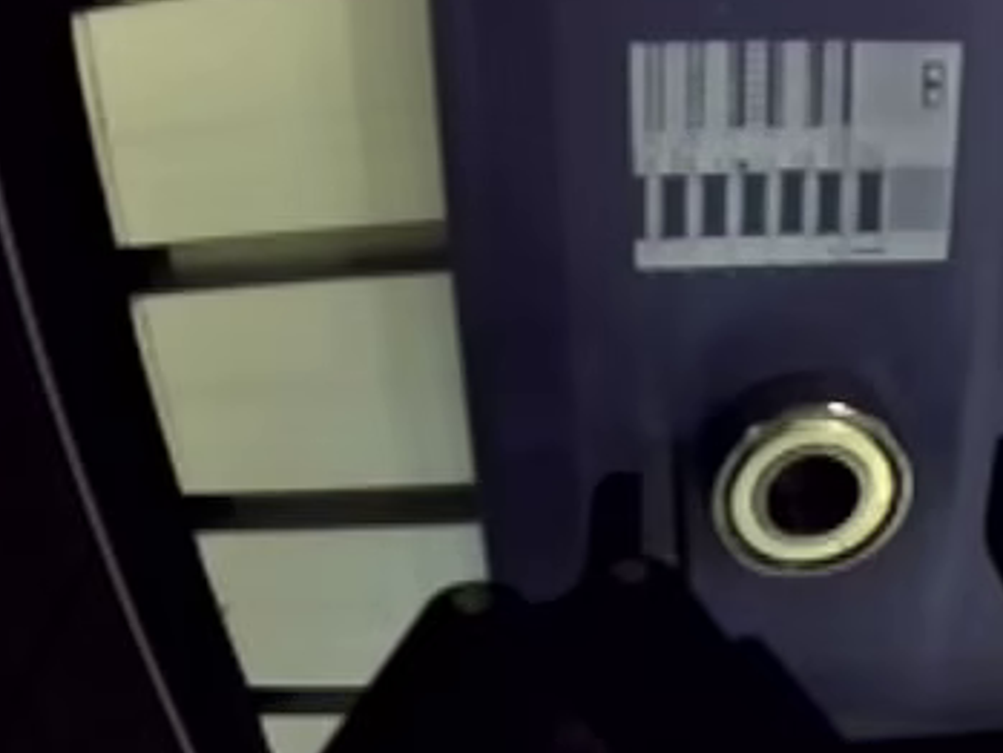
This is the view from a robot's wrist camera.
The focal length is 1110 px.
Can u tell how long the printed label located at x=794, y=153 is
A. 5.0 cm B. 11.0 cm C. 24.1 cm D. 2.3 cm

A.

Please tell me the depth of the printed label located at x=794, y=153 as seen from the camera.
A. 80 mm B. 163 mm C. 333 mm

B.

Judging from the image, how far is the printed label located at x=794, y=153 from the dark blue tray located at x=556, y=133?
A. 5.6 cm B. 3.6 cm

B.

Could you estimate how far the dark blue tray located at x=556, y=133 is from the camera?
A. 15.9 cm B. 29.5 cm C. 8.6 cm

A.

